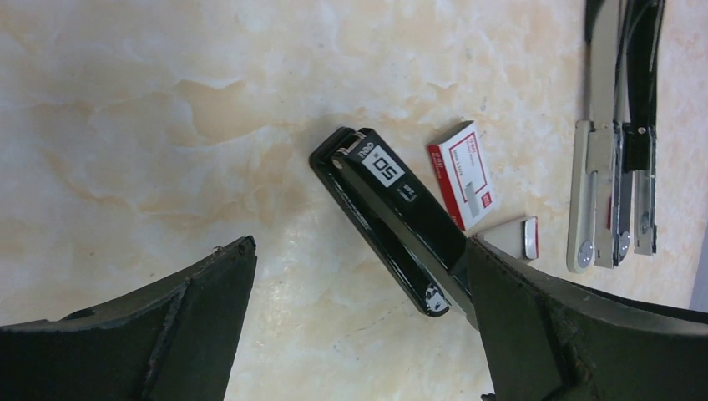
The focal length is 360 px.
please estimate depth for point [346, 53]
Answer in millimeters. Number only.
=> 203
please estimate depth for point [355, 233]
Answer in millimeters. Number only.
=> 220
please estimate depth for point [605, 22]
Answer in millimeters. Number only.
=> 319
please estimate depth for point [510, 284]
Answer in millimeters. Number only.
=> 105
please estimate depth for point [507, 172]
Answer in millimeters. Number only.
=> 293
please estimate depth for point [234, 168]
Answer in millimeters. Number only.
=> 177
